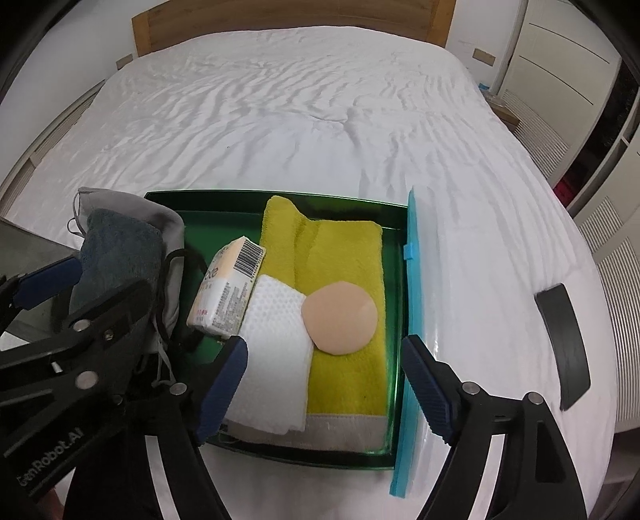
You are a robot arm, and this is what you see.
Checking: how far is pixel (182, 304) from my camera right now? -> 8.9 inches
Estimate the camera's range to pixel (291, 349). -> 7.3 inches
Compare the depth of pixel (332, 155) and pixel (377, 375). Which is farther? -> Pixel (332, 155)
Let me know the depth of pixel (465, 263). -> 10.3 inches
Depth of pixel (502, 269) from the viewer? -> 10.3 inches
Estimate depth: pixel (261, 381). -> 6.5 inches
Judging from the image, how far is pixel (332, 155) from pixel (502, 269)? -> 11.1 inches
